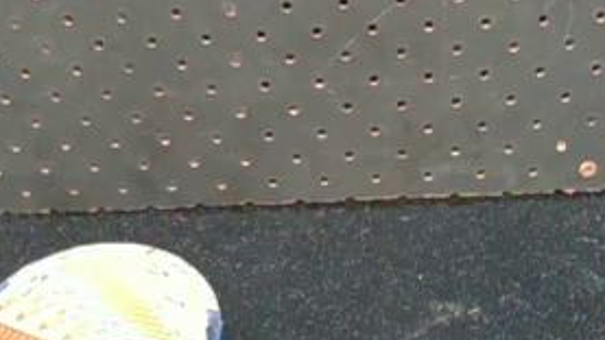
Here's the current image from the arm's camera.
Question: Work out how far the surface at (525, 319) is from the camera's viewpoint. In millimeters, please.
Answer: 306

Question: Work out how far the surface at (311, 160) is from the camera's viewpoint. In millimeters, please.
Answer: 366

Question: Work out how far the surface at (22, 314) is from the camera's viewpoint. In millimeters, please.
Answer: 283

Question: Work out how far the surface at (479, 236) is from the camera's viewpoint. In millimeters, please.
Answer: 350

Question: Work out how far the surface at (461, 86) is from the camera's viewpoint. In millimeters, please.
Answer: 344

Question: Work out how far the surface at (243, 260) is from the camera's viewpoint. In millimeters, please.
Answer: 348

